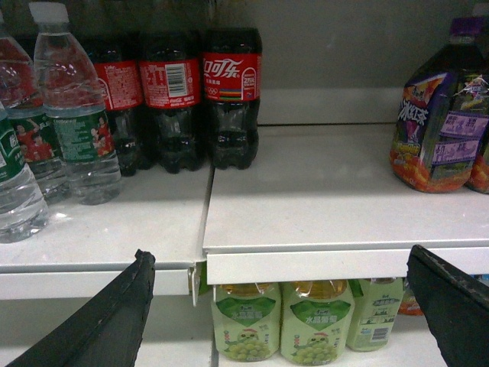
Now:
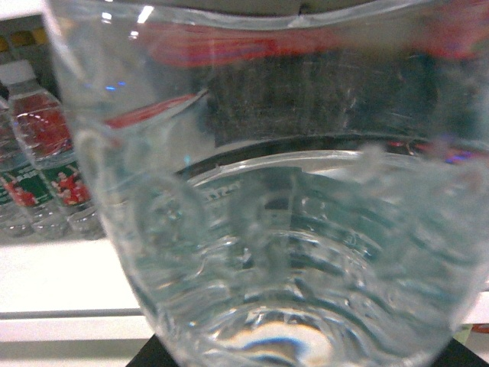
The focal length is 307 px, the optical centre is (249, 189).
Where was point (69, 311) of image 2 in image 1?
[12, 264]
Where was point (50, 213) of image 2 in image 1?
out of view
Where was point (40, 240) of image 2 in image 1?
out of view
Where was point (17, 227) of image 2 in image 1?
out of view
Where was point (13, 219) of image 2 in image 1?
out of view
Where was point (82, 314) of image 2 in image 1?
[27, 267]
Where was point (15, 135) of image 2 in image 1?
out of view
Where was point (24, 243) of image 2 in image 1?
out of view
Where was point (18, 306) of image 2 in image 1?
out of view
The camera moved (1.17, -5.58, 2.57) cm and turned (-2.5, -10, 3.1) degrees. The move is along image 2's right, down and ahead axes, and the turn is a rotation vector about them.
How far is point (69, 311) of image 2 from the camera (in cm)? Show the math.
In image 1: (12, 264)
Lens distortion: small
Corrected for the turn = (12, 264) rotated by (2.5, 10, -3.1) degrees = (93, 253)
Disparity in y = 253 - 311 = -58 px
Pixels from centre = 253 - 189 = 64 px
Depth = (focal length * move down - pixels from centre * move ahead) / disparity = (307 * (-5.58) - 64 * 2.57) / (-58) = (-1713.06 - 164.48) / (-58) = -1877.54 / (-58) = 32.4 cm
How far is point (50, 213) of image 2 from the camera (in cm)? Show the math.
In image 1: out of view, so can't triangulate
Estimated depth: about 39.3 cm
